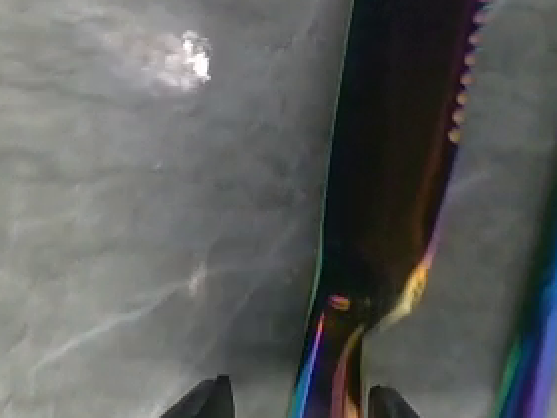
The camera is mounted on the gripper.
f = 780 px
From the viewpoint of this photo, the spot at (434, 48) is 11.5 cm away.
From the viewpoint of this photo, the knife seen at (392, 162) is 12.3 cm away.
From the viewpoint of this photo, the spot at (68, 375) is 15.9 cm away.
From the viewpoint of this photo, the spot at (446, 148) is 12.3 cm away.
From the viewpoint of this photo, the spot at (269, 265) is 14.1 cm away.
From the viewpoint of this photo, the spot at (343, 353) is 14.4 cm away.
